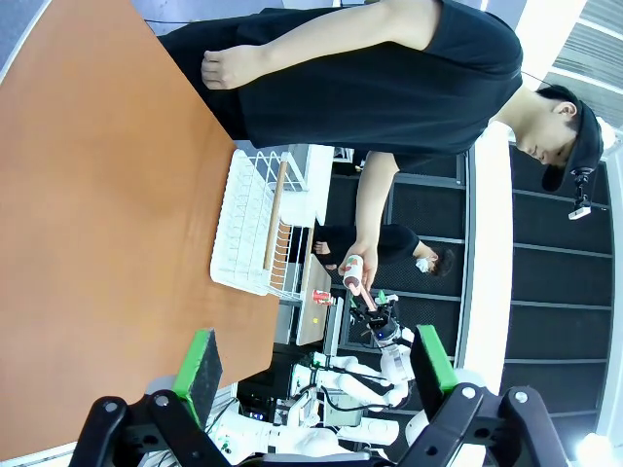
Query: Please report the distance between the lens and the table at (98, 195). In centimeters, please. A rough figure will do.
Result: 40 cm
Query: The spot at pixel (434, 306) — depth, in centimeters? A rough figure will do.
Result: 327 cm
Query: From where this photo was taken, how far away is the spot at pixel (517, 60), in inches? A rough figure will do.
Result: 22 in
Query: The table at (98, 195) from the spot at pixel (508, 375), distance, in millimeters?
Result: 3623 mm
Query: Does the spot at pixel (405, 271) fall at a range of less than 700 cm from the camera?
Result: yes
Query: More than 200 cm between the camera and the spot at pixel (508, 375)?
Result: yes
